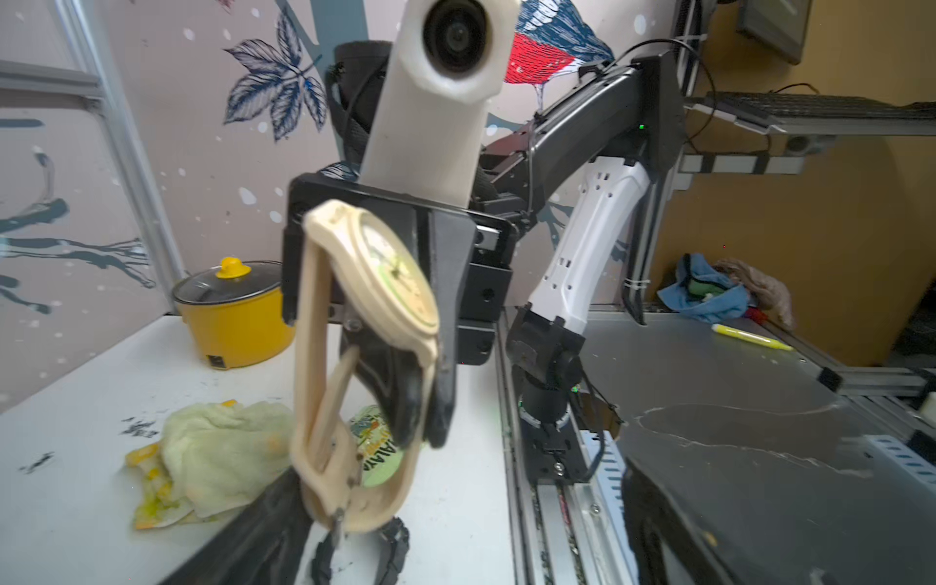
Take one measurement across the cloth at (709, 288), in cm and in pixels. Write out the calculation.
Real size ≈ 10.6 cm
Edges: (690, 316), (721, 273)
Size in pixels = √((721 - 690)² + (316 - 273)²) = 53 px
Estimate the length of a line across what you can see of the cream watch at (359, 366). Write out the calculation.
Real size ≈ 3.1 cm
Edges: (295, 363), (434, 370)
Size in pixels = √((434 - 295)² + (370 - 363)²) = 139 px
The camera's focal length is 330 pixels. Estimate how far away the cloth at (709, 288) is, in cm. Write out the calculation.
Distance from the camera = focal length × real size / size in pixels = 330 × 10.6 / 53 = 66.0 cm
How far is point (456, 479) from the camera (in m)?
0.39
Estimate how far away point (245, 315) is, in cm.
52.0
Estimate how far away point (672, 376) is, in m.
0.54
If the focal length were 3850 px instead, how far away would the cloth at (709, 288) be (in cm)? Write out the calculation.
Distance from the camera = focal length × real size / size in pixels = 3850 × 10.6 / 53 = 770.0 cm
